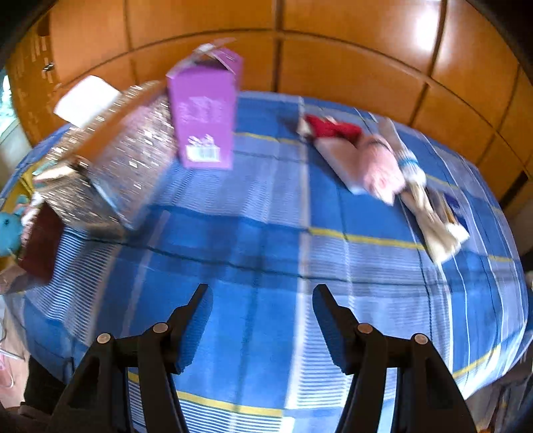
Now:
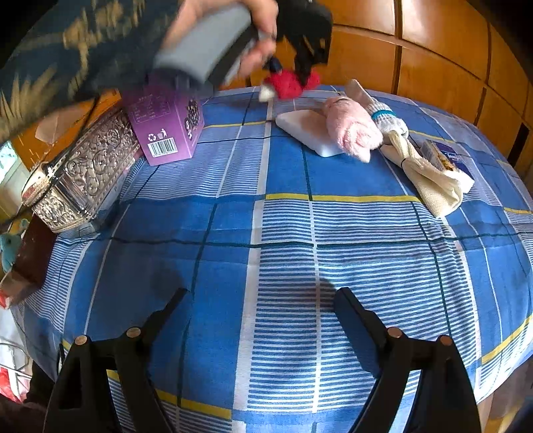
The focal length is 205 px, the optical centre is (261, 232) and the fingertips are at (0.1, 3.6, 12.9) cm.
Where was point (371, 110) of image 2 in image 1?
[401, 157]
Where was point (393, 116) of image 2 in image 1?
[417, 166]
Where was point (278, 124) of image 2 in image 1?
[320, 152]
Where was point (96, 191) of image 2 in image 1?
[132, 193]
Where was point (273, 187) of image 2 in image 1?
[315, 221]
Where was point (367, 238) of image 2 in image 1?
[385, 279]
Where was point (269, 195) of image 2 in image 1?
[312, 229]
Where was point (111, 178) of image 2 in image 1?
[147, 179]
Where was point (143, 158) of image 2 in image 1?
[177, 158]
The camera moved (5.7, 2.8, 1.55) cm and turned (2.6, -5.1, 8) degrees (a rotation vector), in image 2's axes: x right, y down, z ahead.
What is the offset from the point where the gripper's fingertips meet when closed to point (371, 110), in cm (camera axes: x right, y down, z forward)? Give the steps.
Match in image 1: (401, 157)
Lens distortion: too large to triangulate
Depth by eye ≈ 19.0 cm
Right of the camera ≈ 13.4 cm
Down from the camera ≈ -14.9 cm
From the fingertips = (right, down, depth) - fingertips = (13.4, -14.9, 19.0) - (0.1, 3.6, 12.9) = (13.3, -18.5, 6.1) cm
Is that point where the fingertips would close? no
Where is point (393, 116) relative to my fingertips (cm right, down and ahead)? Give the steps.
Match in image 1: (417, 166)
Lens distortion: too large to triangulate
Depth by eye ≈ 18.1 cm
Right of the camera ≈ 16.1 cm
Down from the camera ≈ -14.1 cm
From the fingertips = (right, down, depth) - fingertips = (16.1, -14.1, 18.1) - (0.1, 3.6, 12.9) = (16.0, -17.7, 5.2) cm
Is that point where the fingertips would close? no
